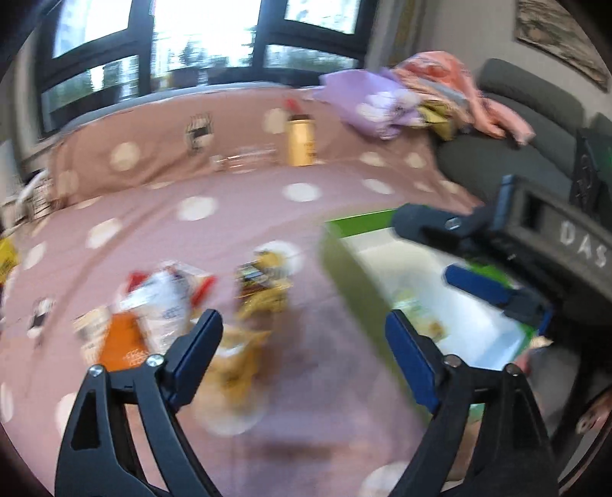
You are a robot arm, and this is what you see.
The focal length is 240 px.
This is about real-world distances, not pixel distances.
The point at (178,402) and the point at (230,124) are 59.2 centimeters apart.
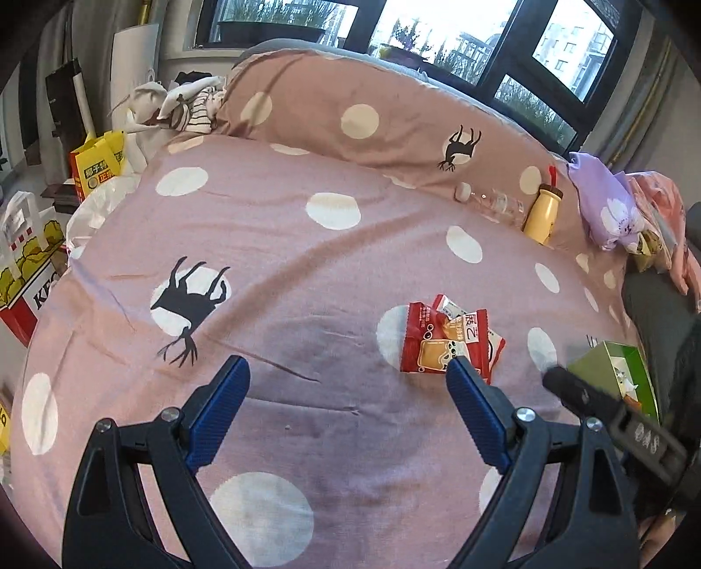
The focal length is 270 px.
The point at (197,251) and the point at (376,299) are 17.9 centimeters apart.
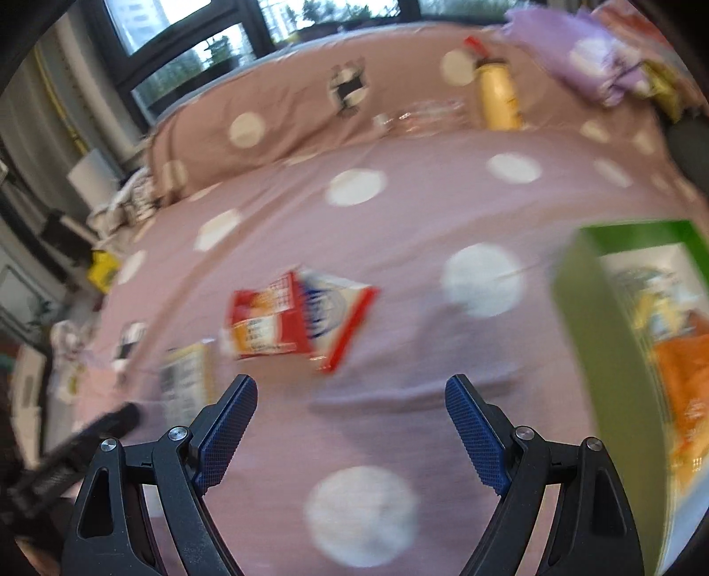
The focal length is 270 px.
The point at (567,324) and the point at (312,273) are 21.8 centimeters apart.
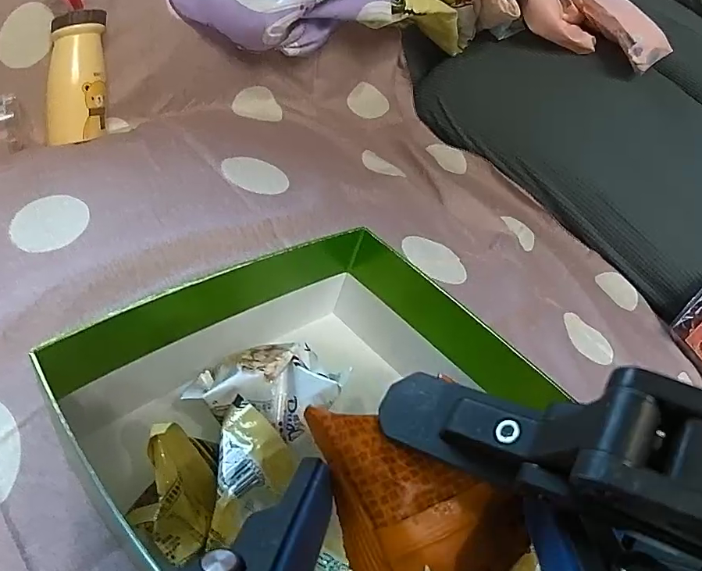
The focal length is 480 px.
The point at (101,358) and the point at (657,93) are 81.0 centimeters apart.
